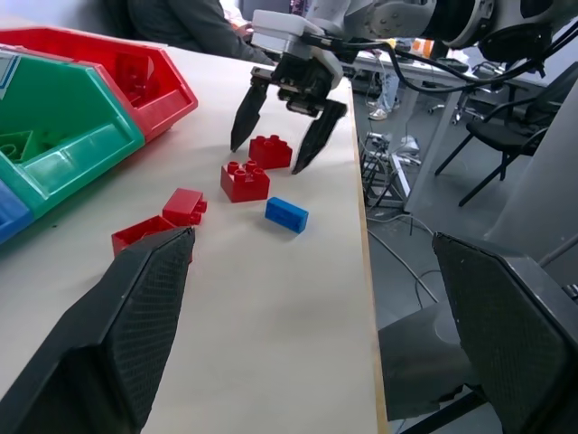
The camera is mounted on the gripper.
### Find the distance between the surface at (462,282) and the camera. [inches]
3.5 inches

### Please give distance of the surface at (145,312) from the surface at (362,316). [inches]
6.4 inches

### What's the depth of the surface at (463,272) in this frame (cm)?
8.8 centimetres

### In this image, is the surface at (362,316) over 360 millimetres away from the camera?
Nope

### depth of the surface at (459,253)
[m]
0.091 metres

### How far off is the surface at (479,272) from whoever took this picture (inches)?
3.2 inches

